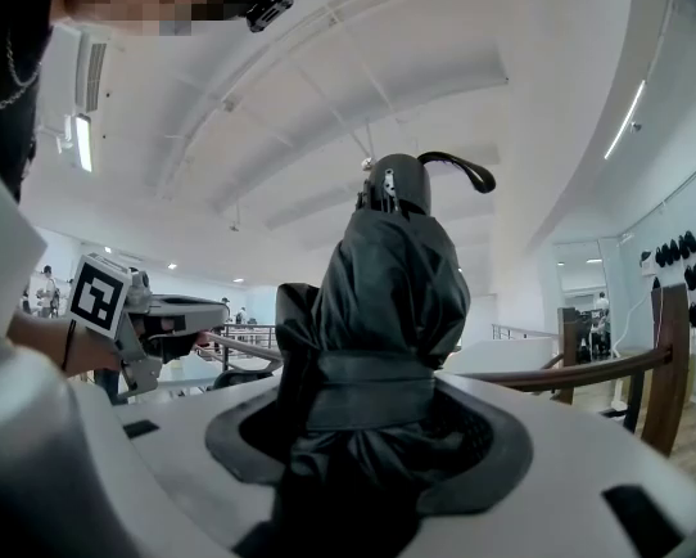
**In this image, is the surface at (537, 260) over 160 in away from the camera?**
No.

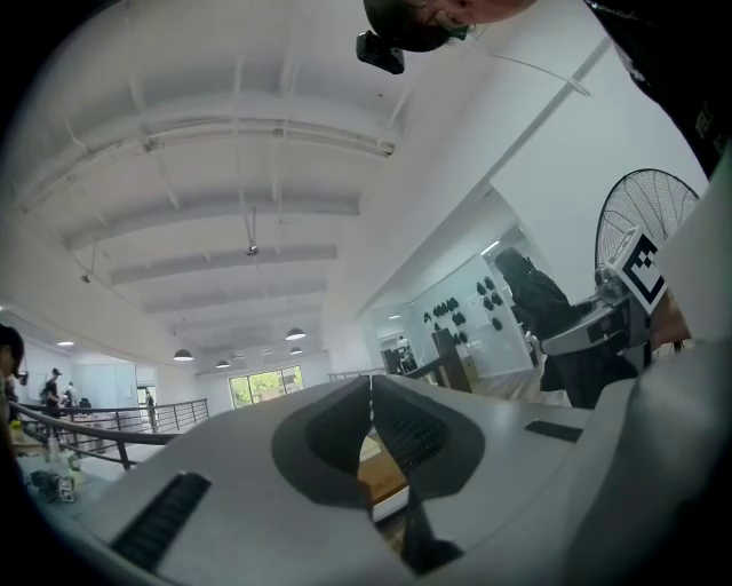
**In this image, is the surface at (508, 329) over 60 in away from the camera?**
Yes.

